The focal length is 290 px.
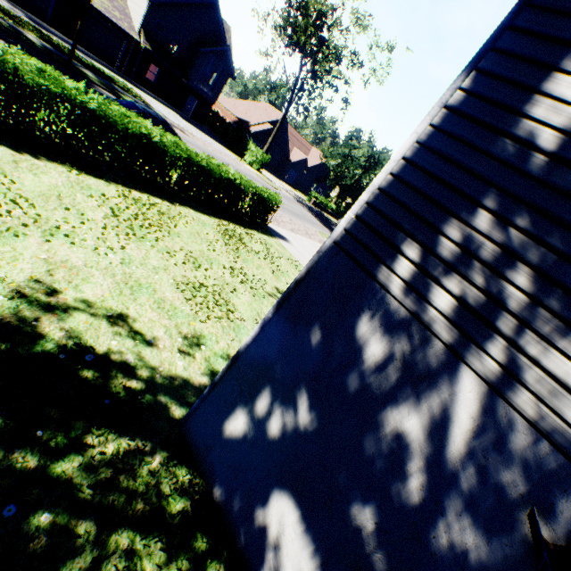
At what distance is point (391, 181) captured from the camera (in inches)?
107

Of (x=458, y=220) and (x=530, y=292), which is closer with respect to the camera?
(x=530, y=292)

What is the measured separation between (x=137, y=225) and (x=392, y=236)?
294 inches

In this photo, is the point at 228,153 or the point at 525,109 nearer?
the point at 525,109

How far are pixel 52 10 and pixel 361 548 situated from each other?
126 ft

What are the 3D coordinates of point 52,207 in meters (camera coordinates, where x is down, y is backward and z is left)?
(-1.73, -6.32, 5.16)

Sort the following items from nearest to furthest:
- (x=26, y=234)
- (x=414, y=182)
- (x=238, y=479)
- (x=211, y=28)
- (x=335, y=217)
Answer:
(x=414, y=182)
(x=238, y=479)
(x=26, y=234)
(x=211, y=28)
(x=335, y=217)

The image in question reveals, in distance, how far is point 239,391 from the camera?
3629 millimetres

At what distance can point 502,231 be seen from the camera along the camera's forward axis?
2207 mm

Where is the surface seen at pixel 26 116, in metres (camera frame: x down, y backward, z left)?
(-4.46, -7.53, 6.84)

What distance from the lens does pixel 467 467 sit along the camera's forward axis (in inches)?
87.9

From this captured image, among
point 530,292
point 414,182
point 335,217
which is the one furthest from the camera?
point 335,217

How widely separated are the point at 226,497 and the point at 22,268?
15.5 ft

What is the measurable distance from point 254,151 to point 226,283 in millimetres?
30689

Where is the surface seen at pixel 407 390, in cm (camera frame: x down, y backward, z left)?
(92, -252, -107)

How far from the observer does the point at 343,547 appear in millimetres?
2744

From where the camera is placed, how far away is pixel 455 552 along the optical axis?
2.24 m

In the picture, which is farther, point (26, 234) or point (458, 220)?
point (26, 234)

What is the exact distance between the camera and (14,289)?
169 inches

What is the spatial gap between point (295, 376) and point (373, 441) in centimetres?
97

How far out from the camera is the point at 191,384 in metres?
4.95

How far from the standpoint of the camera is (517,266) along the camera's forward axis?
7.02 feet

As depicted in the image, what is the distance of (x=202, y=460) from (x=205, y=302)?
3866 mm
